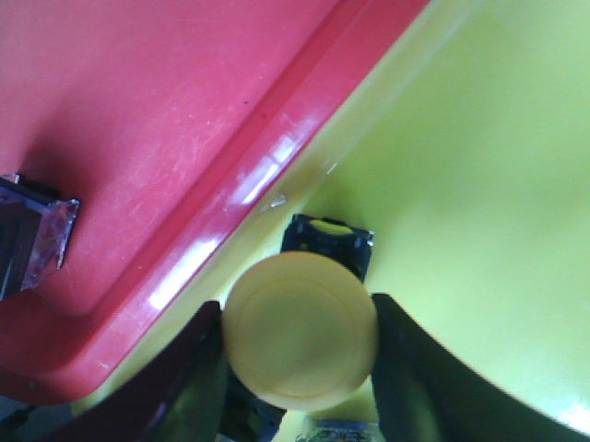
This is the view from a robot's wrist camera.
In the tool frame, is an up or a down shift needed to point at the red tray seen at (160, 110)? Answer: up
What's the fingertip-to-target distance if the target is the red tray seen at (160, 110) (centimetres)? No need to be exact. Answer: approximately 10 cm
